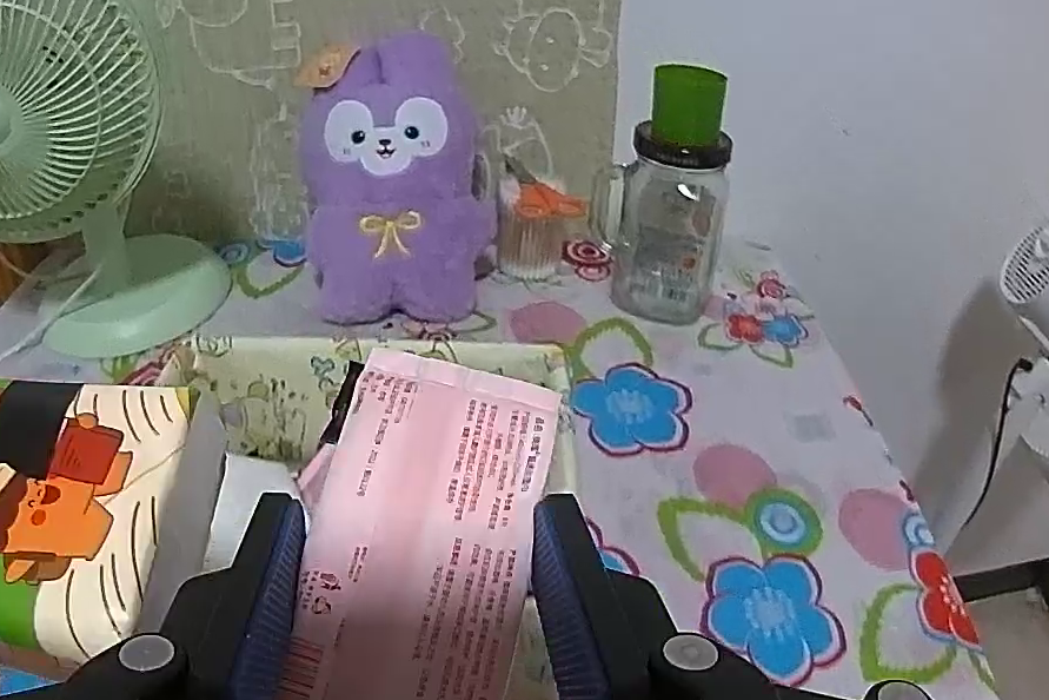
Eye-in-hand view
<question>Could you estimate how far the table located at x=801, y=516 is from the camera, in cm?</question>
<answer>Estimated at 37.2 cm.</answer>
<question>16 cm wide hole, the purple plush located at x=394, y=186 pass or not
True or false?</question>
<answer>true</answer>
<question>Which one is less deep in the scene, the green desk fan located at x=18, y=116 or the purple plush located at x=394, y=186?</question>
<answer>The green desk fan is the nearer one.</answer>
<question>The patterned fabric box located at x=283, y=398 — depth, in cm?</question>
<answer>About 37.8 cm from the camera.</answer>
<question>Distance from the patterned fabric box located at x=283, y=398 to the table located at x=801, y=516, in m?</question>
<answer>My estimate is 0.304 m.</answer>
